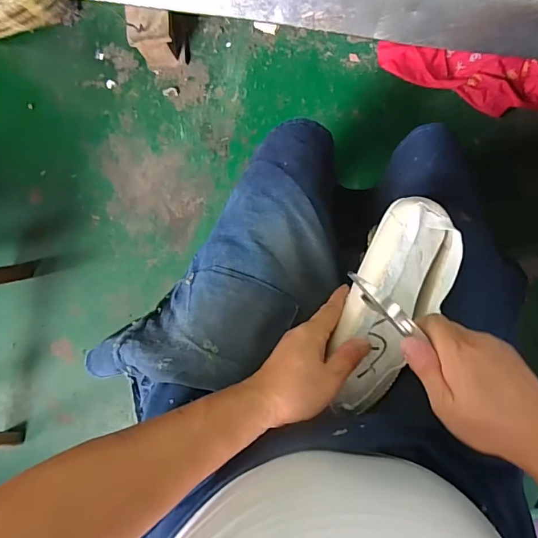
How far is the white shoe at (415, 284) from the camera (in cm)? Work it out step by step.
Edge pixels: (436, 202), (342, 409)
True size across the view ≈ 22.2 cm
Apparent size = sqrt((436 - 342)^2 + (409 - 202)^2) = 227 px
Focal length ≈ 440 px
Distance = focal length * true size / apparent size = 440 * 22.2 / 227 = 43.0 cm
